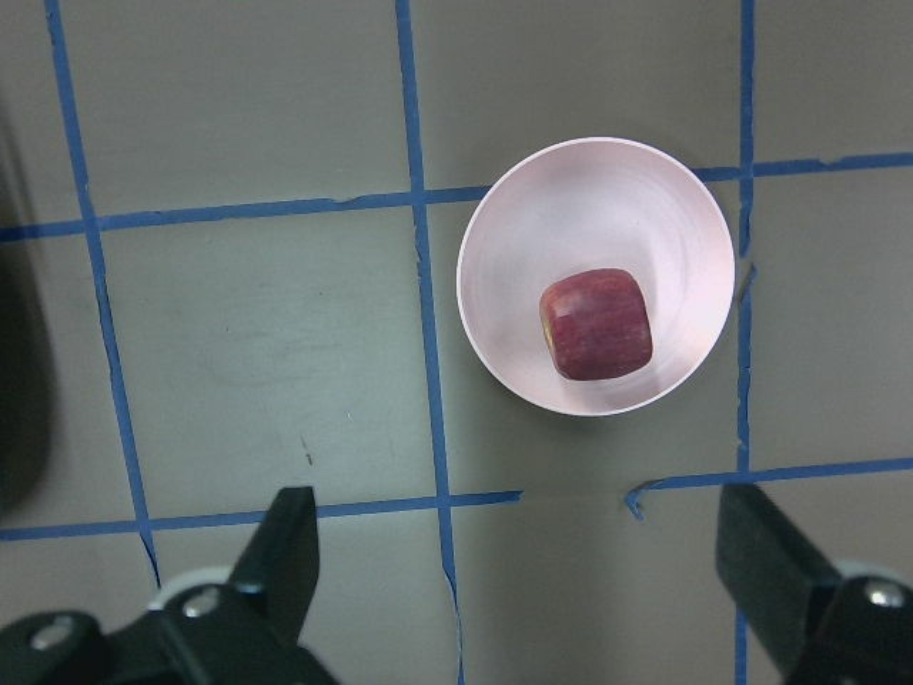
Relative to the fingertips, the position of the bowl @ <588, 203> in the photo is higher.
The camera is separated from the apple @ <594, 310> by 42.4 centimetres.
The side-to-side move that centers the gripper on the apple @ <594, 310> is 6.2 centimetres right.
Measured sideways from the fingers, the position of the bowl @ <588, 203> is 6.7 centimetres right.
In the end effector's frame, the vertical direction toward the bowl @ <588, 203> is up.
